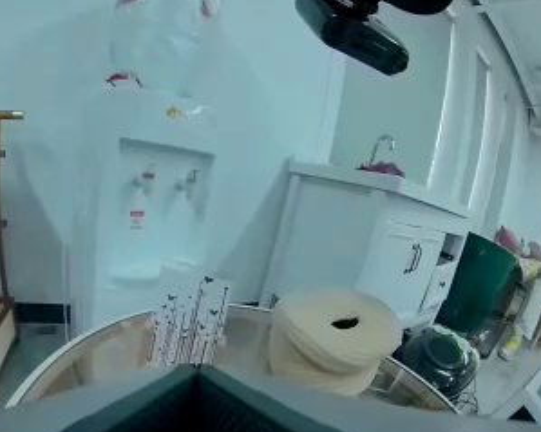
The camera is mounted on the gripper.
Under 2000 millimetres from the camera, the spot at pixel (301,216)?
yes
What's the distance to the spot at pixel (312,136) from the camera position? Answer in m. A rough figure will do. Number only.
1.26
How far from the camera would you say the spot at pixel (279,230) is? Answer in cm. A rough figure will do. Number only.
124
